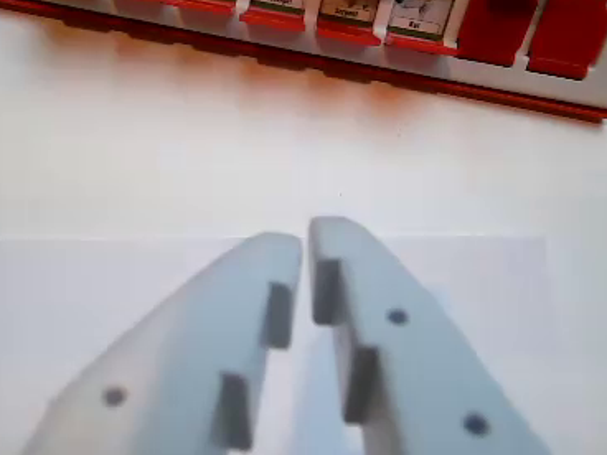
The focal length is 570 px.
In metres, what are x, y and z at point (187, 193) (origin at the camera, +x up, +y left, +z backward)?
(0.015, 0.051, -0.245)

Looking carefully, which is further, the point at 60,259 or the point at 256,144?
the point at 256,144

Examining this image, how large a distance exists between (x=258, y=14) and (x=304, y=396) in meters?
0.162

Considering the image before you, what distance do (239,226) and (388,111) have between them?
90 mm

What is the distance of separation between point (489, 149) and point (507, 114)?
0.071 feet

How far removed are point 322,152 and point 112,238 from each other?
10.0cm

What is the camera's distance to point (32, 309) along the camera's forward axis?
22.1 cm

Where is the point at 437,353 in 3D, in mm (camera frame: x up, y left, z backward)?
(-16, -17, -76)

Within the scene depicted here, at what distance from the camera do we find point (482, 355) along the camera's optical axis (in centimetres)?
24.1

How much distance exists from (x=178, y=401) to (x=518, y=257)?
0.713 feet

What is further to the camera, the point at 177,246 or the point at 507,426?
the point at 177,246

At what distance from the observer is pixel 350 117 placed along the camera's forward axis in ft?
0.875

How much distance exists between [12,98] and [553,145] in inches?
9.85

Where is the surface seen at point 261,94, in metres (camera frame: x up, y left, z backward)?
(0.063, 0.020, -0.264)

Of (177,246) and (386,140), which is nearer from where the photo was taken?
(177,246)

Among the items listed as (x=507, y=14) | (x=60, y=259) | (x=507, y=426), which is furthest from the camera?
(x=507, y=14)

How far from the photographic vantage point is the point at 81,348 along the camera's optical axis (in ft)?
0.720

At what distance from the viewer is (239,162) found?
253mm

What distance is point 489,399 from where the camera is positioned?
0.227 feet

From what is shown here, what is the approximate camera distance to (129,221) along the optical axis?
0.781 feet

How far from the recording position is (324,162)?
0.848ft

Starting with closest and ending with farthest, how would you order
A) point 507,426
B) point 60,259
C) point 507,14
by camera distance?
point 507,426
point 60,259
point 507,14

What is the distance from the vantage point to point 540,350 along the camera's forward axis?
9.64 inches
